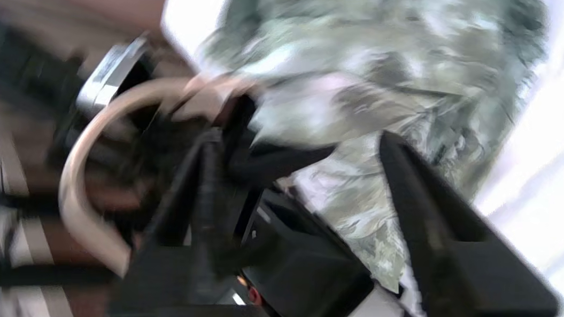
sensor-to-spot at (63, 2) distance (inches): 52.2
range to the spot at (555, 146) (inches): 14.4
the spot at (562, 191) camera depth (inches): 14.2
